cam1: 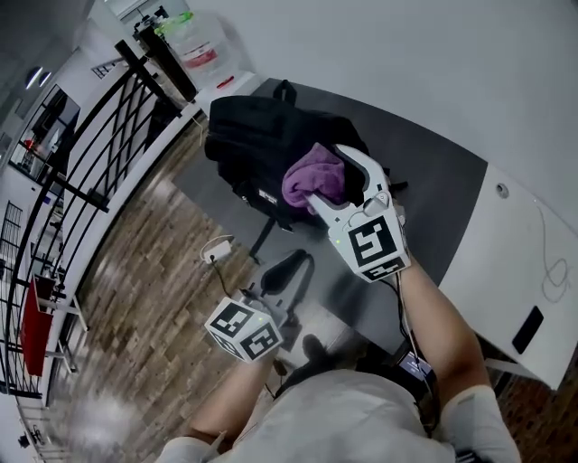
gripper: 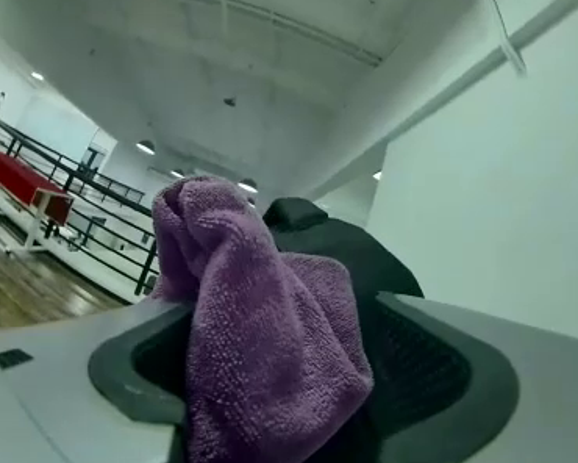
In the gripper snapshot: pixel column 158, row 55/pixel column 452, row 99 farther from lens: pixel column 158, row 55
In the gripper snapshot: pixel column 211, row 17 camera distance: 7 feet
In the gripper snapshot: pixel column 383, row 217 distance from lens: 4 feet
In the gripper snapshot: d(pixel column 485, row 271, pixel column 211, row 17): 11 feet
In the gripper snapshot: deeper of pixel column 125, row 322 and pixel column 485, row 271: pixel column 485, row 271
